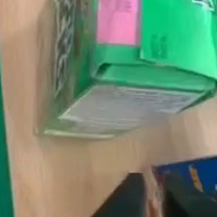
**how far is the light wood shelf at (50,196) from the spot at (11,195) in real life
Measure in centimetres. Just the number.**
2.1

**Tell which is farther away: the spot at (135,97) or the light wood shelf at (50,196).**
light wood shelf at (50,196)

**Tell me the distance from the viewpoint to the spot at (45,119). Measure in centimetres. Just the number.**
19.7

